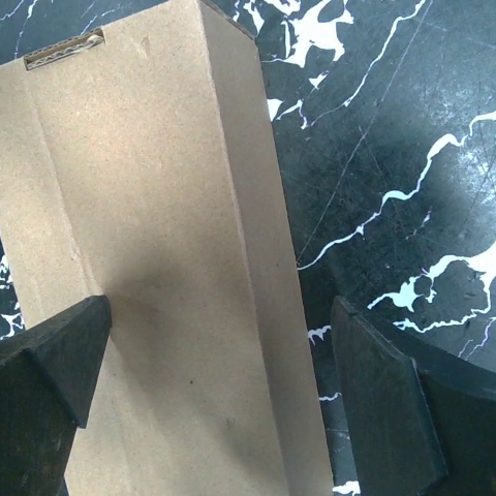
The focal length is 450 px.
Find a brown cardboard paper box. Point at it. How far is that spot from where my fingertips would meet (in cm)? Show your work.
Where the fingertips would meet: pixel (217, 305), depth ~ 14.9 cm
Brown cardboard paper box: pixel (123, 140), depth ~ 13.2 cm
Ahead = object depth - fingertip depth = 13.2 - 14.9 = -1.7 cm
Right of the fingertips ~ -2.7 cm
Down from the fingertips ~ -5.1 cm
Total distance = sqrt(ahead**2 + right**2 + down**2) = sqrt((-1.7)**2 + (-2.7)**2 + (-5.1)**2) = 6.0 cm
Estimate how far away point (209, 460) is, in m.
0.150
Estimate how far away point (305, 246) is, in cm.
17.1
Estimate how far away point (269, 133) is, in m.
0.161
